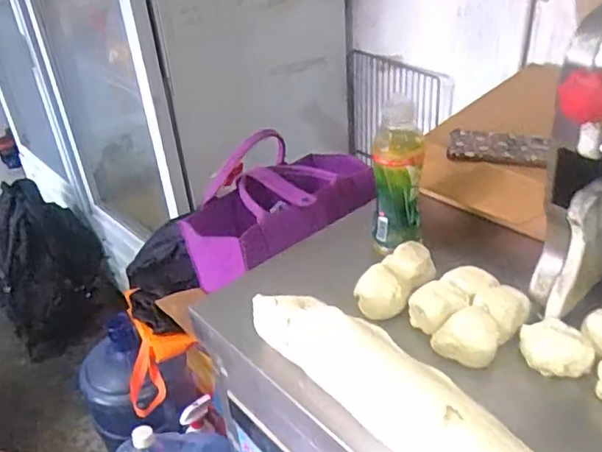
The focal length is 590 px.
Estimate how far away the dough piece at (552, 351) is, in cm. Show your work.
Endpoints: (519, 348), (593, 348)
Real size ≈ 8.2 cm
Size in pixels = 593 - 519 = 74 px
Distance from the camera = focal length · real size / size in pixels = 590 · 8.2 / 74 = 65.4 cm
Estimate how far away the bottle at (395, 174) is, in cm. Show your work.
Endpoints: (394, 95), (394, 249)
Real size ≈ 20.7 cm
Size in pixels = 249 - 95 = 154 px
Distance from the camera = focal length · real size / size in pixels = 590 · 20.7 / 154 = 79.3 cm
